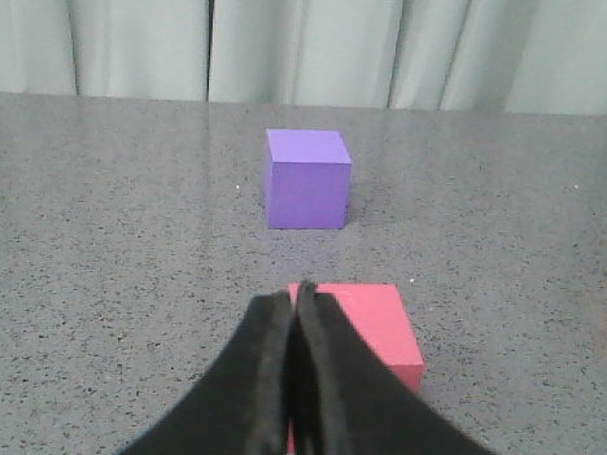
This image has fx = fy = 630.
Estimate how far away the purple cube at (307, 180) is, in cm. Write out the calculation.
True span ~ 8.0 cm
Opposite edges: (307, 130), (307, 227)
Span in pixels = 227 - 130 = 97 px
Distance = focal length * true span / span in pixels = 630 * 8.0 / 97 = 52.0 cm
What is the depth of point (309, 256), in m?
0.471
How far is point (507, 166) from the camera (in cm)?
63.3
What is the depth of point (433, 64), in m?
0.731
